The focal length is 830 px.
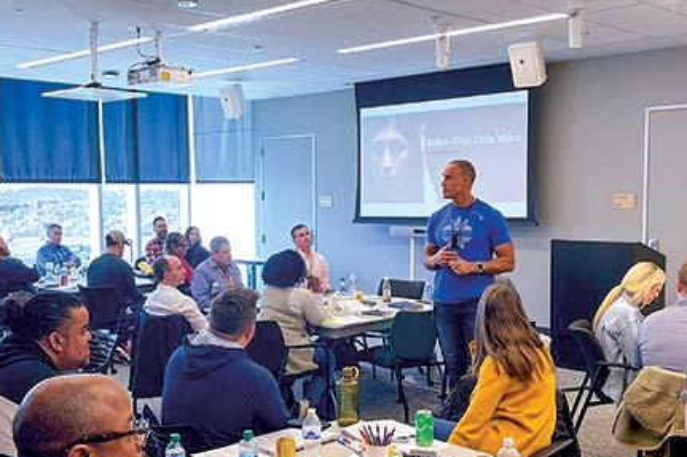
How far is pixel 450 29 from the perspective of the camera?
6.72 m

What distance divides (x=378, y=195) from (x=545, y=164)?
2191mm

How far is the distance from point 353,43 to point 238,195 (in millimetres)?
5182

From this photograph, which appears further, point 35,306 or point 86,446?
point 35,306

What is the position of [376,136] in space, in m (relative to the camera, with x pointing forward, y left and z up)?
(10.07, -0.40, 1.11)

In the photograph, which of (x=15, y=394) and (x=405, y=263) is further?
(x=405, y=263)

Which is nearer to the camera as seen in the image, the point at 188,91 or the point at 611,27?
the point at 611,27

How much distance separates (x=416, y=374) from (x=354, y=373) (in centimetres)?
411

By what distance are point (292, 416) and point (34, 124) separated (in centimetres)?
614

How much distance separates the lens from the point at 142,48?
291 inches

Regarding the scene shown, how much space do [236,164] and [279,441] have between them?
372 inches

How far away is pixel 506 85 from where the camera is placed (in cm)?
877

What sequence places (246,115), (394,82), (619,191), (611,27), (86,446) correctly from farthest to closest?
(246,115) → (394,82) → (619,191) → (611,27) → (86,446)

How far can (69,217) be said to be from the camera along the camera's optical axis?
1059 centimetres

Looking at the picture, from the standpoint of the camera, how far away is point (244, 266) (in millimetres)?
11974

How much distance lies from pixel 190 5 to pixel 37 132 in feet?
17.6

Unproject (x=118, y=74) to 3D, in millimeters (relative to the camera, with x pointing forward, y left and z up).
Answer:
(8746, 2378, 1629)

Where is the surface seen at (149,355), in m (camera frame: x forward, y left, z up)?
(5.14, 1.23, -0.81)

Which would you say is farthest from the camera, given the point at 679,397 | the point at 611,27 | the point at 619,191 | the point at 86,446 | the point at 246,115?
the point at 246,115

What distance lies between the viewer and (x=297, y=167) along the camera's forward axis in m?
11.4

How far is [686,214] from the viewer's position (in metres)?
7.87

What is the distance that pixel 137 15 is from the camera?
19.5 ft

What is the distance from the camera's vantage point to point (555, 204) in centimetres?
876
